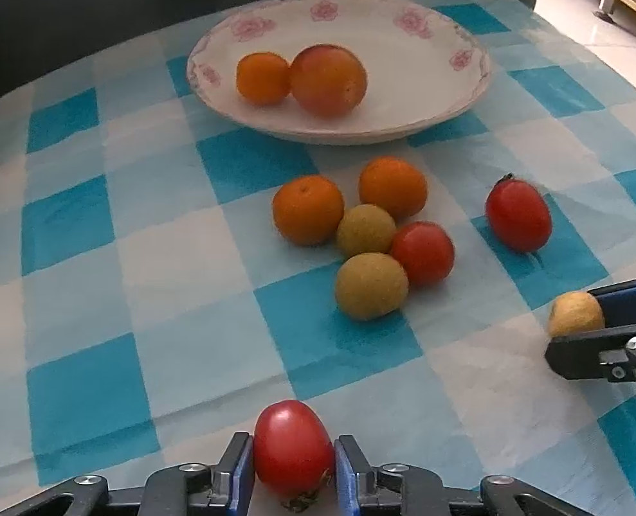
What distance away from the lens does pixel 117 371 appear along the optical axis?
188 mm

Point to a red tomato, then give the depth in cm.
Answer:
[291, 447], 13.7 cm

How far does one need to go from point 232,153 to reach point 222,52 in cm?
8.8

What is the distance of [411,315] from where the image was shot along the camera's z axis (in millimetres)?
202

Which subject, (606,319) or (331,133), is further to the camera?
(331,133)

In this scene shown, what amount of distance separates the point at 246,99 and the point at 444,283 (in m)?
0.157

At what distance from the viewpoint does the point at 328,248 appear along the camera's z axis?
0.740 feet

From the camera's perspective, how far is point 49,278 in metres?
0.219

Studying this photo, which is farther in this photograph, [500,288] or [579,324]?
[500,288]

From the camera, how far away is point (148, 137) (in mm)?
283

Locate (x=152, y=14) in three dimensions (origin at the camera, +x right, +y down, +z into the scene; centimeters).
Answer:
(-13.2, -20.8, 34.8)

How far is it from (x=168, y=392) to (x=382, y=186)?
5.10 inches

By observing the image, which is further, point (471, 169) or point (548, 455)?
point (471, 169)

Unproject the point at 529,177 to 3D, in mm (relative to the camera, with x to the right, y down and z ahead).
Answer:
(119, -49, 253)

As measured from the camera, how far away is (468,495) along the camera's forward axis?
0.094 metres

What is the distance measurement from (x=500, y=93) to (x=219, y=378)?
260 mm

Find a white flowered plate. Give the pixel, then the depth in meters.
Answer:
(427, 62), 0.306 meters

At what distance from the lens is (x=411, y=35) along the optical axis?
1.051 ft

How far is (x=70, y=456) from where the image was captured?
6.43 inches
